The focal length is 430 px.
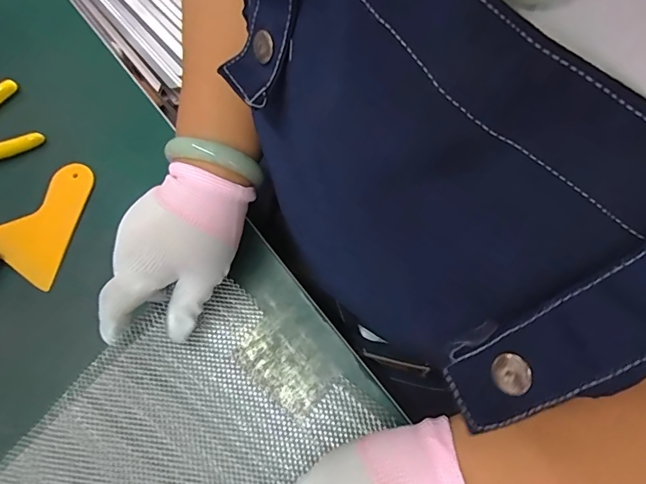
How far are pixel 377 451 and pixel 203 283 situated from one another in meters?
0.161

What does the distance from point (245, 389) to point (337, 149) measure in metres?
0.213

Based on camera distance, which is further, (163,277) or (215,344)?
(215,344)

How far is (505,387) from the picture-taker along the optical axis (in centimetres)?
15.0

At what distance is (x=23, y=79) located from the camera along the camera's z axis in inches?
20.33

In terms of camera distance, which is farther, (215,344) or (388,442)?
(215,344)

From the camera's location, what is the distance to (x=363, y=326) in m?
0.393

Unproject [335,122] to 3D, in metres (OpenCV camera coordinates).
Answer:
(0.006, -0.051, 0.188)

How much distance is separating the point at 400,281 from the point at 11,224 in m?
0.342

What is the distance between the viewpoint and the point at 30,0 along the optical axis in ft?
1.651

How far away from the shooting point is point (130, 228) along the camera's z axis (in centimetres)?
31.4

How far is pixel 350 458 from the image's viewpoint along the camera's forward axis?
0.256 metres

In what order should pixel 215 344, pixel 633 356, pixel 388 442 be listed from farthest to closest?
pixel 215 344, pixel 388 442, pixel 633 356

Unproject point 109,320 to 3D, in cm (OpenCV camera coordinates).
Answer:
(-14.6, 5.5, 31.0)

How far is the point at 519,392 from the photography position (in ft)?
0.481

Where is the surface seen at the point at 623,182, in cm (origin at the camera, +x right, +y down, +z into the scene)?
(9.3, -1.8, 12.8)

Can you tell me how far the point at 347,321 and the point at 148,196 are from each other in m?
0.193

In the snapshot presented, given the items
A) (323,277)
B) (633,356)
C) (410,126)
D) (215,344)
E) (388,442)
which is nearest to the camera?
(633,356)

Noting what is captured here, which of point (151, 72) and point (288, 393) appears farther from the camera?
point (151, 72)

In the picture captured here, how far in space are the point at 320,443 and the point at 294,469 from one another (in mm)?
25

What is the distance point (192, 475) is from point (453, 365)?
0.248m

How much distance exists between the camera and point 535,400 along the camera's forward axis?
0.145m

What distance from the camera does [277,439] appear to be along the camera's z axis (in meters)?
0.315
